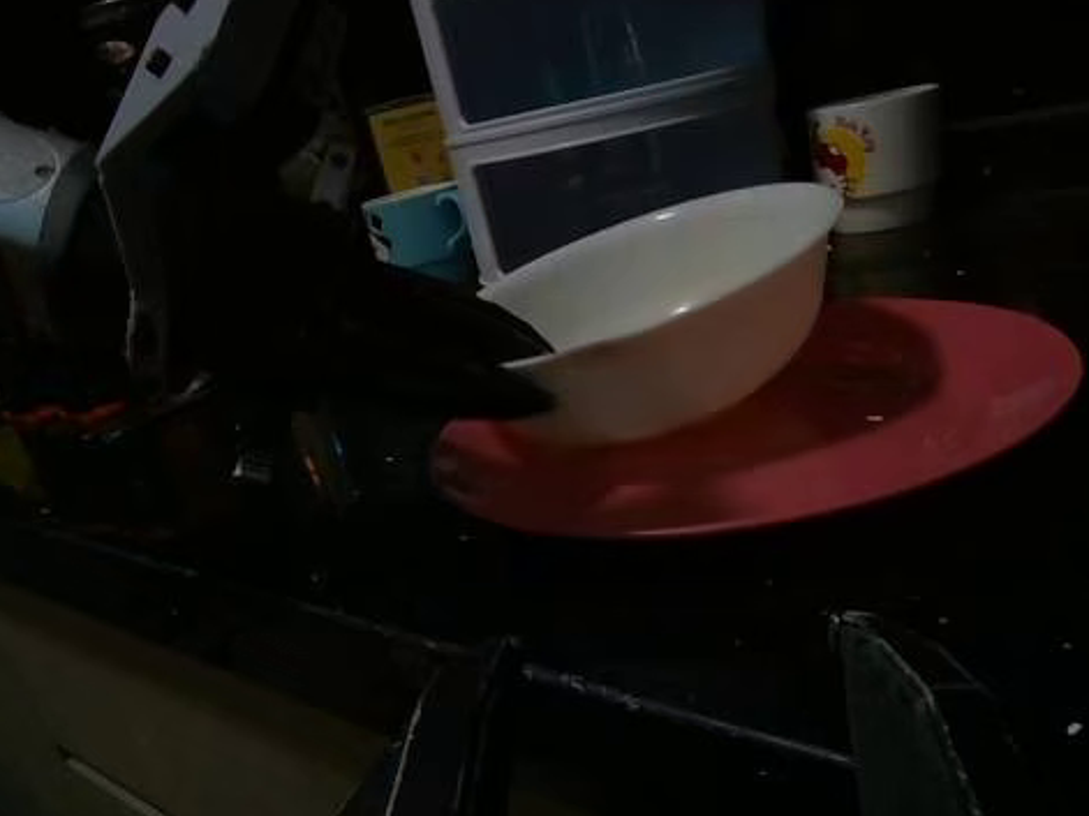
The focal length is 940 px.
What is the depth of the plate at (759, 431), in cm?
28.1
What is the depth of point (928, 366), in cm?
31.0
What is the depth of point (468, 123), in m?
0.61
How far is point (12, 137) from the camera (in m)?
0.24
